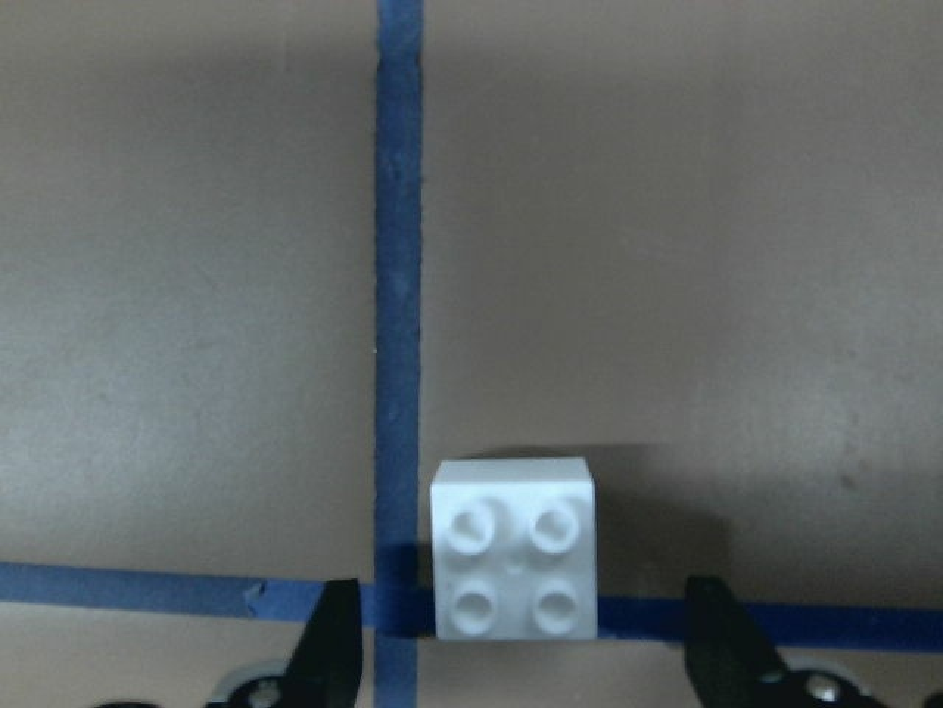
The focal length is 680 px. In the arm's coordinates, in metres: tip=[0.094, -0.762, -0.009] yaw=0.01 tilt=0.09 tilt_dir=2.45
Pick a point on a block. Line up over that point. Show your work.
Block: pixel (512, 519)
Spot straight below the gripper: (528, 602)
Offset right in the picture ≈ -0.003 m
Offset up in the picture ≈ 0.026 m
Picture right, in the arm's axes = (cos(yaw), sin(yaw)) = (cos(0.01), sin(0.01)) = (1.000, 0.010)
Picture up, in the arm's axes = (-sin(yaw), cos(yaw)) = (-0.010, 1.000)
Move = offset right * picture right + offset up * picture up = -0.003 * (1.000, 0.010) + 0.026 * (-0.010, 1.000) = (-0.003, 0.026) m
Target = tip + move = (0.094, -0.762) + (-0.003, 0.026) = (0.091, -0.736) m
Length of the move = sqrt((-0.003)^2 + 0.026^2) = 0.026 m
Lined up already (within 0.02 m)? 0.026 >= 0.02, so no
